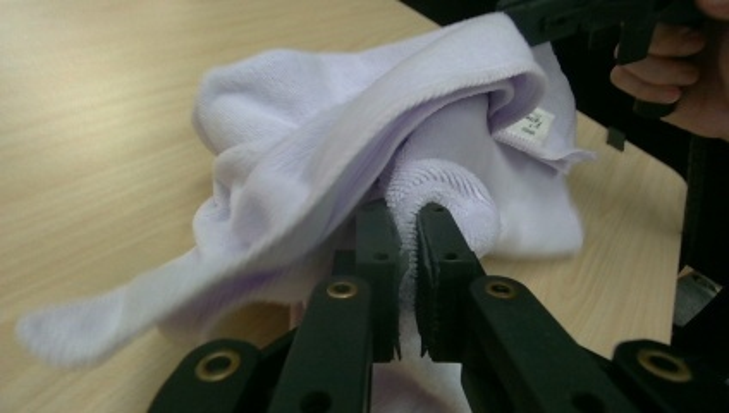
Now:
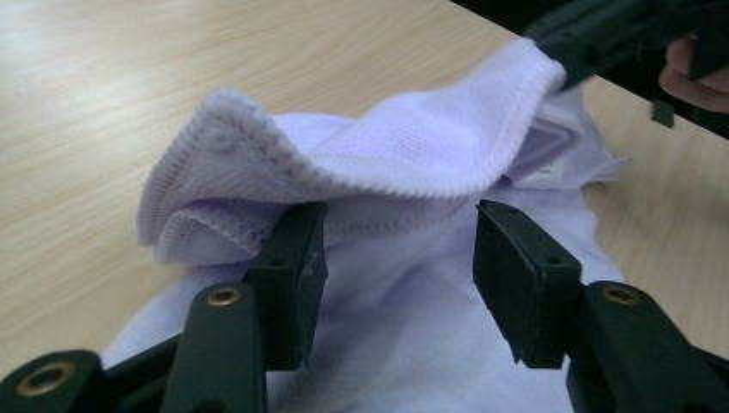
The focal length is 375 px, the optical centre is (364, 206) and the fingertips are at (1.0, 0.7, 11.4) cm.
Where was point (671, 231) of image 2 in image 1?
[615, 235]
